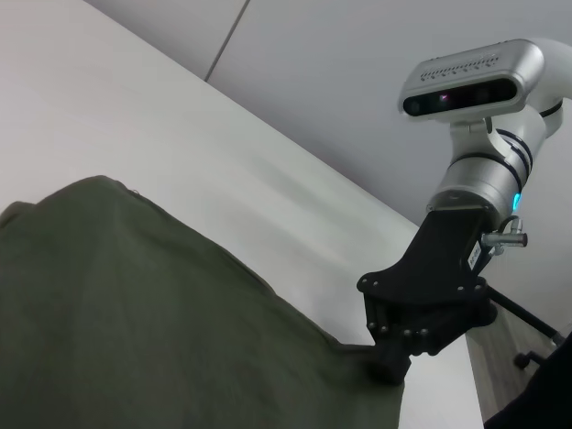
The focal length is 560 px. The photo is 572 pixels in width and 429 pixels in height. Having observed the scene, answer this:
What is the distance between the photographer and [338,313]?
1.452 feet

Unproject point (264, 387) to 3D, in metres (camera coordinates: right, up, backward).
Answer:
(-0.011, -0.089, -0.288)

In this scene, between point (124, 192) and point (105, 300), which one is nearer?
point (105, 300)

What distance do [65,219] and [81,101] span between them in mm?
252

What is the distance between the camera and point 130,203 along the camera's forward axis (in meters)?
0.321

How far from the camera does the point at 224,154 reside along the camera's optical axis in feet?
1.882

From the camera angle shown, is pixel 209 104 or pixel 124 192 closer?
pixel 124 192

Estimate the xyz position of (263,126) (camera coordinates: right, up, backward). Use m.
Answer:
(-0.029, 0.112, -0.715)

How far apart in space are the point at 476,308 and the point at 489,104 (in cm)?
14.0

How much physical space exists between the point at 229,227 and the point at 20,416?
0.892 ft

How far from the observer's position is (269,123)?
2.532ft

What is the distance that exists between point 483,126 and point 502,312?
9.290ft

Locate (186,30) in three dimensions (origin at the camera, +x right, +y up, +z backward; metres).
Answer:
(-0.133, 0.246, -0.751)

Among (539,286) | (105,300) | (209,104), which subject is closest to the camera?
(105,300)

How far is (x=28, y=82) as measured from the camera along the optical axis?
1.534 feet

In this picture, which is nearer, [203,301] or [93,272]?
[93,272]

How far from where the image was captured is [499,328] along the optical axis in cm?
276.9

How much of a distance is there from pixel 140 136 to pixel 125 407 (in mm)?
324

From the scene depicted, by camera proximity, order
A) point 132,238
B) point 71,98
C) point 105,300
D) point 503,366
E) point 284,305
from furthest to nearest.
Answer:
point 503,366
point 71,98
point 284,305
point 132,238
point 105,300

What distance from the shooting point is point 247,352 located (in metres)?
0.301

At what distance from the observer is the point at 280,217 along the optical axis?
1.726ft

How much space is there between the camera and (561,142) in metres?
2.526

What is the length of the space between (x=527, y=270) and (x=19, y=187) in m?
2.896
